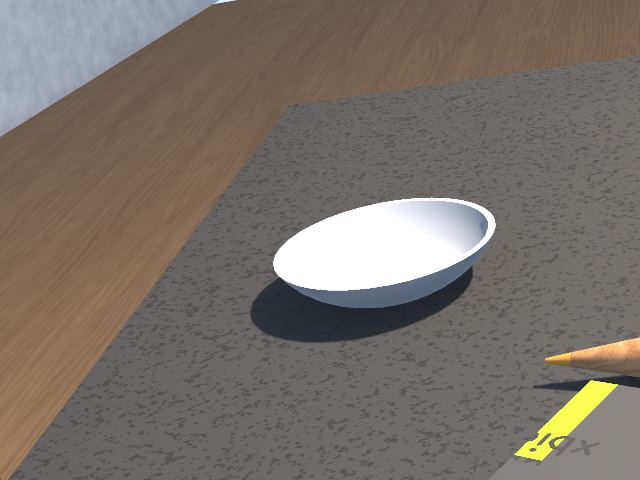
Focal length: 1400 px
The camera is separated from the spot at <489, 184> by 68.1 cm.
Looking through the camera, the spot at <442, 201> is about 61.6 cm away.
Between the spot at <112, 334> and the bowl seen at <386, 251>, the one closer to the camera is the bowl seen at <386, 251>.
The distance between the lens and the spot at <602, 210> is 62.0 cm.
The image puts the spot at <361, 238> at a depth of 62.2 cm.
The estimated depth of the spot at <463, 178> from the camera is 69.6 cm.
